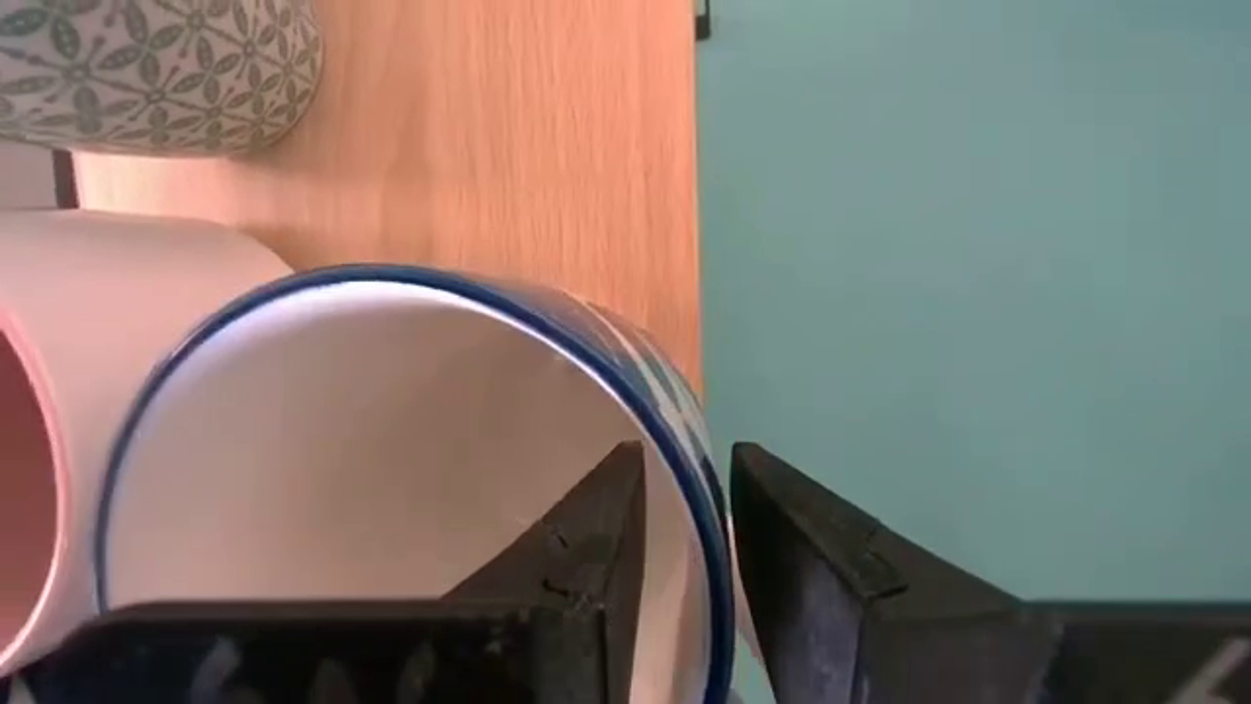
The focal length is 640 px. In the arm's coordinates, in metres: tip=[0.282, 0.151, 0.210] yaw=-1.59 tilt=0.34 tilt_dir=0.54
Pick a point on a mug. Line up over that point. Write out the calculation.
Mug: at (114, 280)
Where the gripper would land: (731, 369)
Error right in the picture ≈ -0.120 m
Error up in the picture ≈ 0.034 m
Picture right, in the arm's axes = (cos(yaw), sin(yaw)) = (cos(-1.59), sin(-1.59)) = (-0.019, -1.000)
Picture up, in the arm's axes = (-sin(yaw), cos(yaw)) = (1.000, -0.019)
Move = error right × picture right + error up × picture up = -0.120 × (-0.019, -1.000) + 0.034 × (1.000, -0.019) = (0.036, 0.119) m
Goal = tip + move = (0.282, 0.151) + (0.036, 0.119) = (0.318, 0.270) m
Distance to move = √(0.036² + 0.119²) = 0.124 m
Lined up before moving (within 0.02 m)? 0.124 ≥ 0.02, so no
